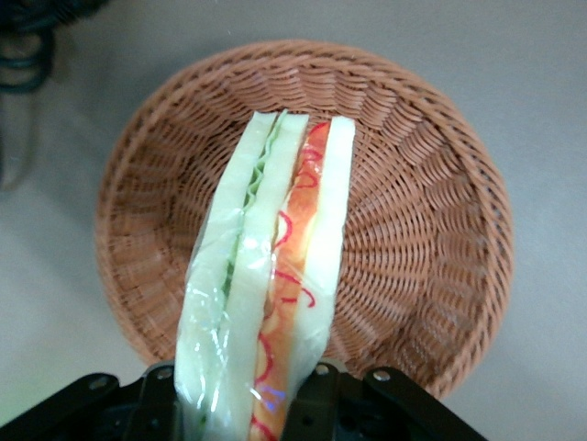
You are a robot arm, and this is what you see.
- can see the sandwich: Yes
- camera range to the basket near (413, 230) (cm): 27.1
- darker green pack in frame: No
